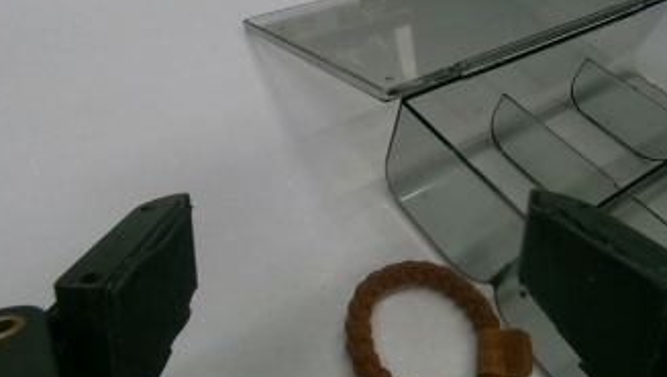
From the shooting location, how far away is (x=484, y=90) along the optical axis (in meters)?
0.181

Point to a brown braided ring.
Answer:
[425, 345]

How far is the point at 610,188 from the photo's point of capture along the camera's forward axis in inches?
7.82

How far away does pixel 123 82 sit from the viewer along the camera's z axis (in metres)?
0.208

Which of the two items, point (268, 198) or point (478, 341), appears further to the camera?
point (268, 198)

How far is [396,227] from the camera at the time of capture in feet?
0.571

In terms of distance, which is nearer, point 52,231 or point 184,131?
point 52,231

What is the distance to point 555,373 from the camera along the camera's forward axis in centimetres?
14.2

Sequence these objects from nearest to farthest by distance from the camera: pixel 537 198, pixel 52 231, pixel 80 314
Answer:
pixel 80 314 < pixel 537 198 < pixel 52 231

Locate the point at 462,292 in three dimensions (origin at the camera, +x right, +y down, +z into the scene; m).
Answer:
(0.044, 0.036, 0.153)

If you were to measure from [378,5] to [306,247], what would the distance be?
179mm

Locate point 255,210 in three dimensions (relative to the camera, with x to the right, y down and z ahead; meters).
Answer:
(-0.030, 0.009, 0.171)

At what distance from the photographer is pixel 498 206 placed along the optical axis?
13.2cm

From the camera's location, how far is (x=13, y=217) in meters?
0.157

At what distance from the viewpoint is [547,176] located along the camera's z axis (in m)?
0.199

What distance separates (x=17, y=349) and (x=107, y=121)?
6.22 inches

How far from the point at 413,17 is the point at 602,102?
0.376 ft

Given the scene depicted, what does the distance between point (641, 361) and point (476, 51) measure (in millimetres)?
213
